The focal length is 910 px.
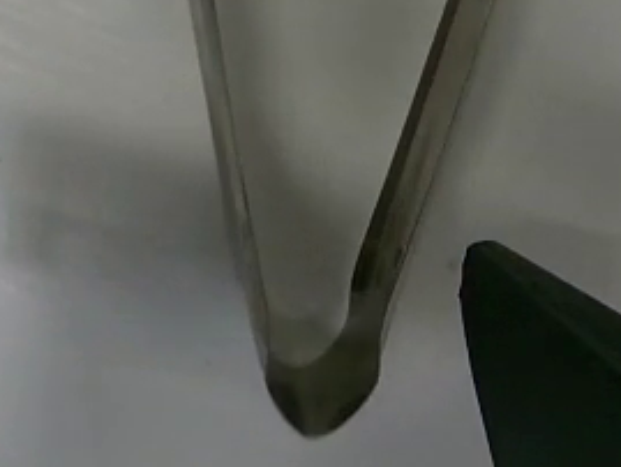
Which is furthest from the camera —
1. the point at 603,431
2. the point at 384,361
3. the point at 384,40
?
the point at 384,361

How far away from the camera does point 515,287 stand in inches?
4.97

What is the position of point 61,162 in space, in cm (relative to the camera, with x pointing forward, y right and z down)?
(17.3, -4.9, -1.4)

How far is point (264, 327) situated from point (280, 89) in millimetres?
50

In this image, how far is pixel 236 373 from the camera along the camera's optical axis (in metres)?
0.192

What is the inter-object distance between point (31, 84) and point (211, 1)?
3.8cm

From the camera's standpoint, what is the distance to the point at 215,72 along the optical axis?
170 mm

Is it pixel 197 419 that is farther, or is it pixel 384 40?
pixel 197 419

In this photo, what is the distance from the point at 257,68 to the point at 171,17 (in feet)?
0.061

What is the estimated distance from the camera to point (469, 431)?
7.92 inches

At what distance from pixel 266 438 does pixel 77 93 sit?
83 mm

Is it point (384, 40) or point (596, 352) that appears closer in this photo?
point (596, 352)

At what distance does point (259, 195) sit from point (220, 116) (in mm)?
18

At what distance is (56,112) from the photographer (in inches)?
6.68

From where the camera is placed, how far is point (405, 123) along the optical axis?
6.93 inches

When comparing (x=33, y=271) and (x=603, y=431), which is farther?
(x=33, y=271)

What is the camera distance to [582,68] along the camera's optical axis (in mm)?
175

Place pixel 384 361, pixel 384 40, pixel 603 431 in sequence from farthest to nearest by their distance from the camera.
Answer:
pixel 384 361
pixel 384 40
pixel 603 431

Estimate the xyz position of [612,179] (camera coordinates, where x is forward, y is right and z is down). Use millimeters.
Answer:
(184, 59, -11)

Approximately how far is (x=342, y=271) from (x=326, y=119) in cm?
3.2

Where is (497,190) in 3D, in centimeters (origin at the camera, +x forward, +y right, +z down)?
(18.2, 3.6, -0.9)

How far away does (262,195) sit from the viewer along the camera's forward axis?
179mm

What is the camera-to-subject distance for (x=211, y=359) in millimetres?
191
